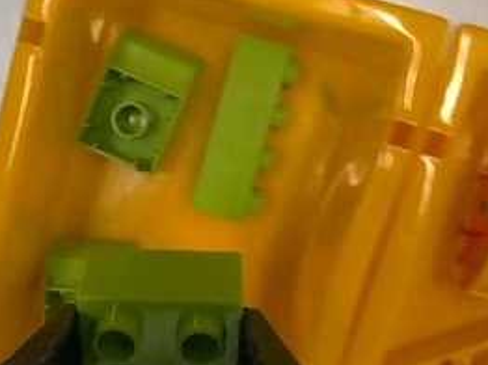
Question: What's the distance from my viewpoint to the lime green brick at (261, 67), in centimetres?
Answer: about 25.0 cm

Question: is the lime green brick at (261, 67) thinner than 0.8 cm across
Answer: no

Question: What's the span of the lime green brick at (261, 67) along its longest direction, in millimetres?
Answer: about 63 mm

